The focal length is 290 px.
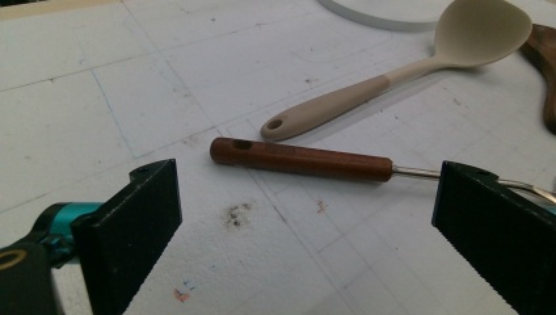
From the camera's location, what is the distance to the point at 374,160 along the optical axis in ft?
0.641

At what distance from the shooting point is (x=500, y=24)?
0.292m

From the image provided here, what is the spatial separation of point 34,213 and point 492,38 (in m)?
0.426

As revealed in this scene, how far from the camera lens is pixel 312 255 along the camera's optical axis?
0.557 feet

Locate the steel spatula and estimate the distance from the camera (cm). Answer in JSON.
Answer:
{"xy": [308, 160], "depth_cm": 19.6}

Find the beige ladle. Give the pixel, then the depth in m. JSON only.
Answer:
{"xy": [405, 70], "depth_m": 0.276}

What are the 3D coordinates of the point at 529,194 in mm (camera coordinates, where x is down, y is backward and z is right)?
(28, -210, 187)

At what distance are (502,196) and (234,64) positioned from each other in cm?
25.8

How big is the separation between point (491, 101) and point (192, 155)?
28.9 cm

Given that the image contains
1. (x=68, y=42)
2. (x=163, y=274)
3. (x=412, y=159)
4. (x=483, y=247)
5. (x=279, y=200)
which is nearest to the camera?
(x=483, y=247)

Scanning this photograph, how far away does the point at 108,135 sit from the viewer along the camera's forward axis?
8.50 inches

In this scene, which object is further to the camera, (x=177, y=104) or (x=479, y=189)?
(x=177, y=104)

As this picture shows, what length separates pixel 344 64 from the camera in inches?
11.83

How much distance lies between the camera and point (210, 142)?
0.220m

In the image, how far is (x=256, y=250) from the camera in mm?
170

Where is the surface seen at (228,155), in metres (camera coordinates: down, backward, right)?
(-0.001, -0.198, -0.034)

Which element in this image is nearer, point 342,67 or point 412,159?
point 412,159

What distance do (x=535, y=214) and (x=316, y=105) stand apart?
0.593 feet

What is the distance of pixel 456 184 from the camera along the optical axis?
0.292ft
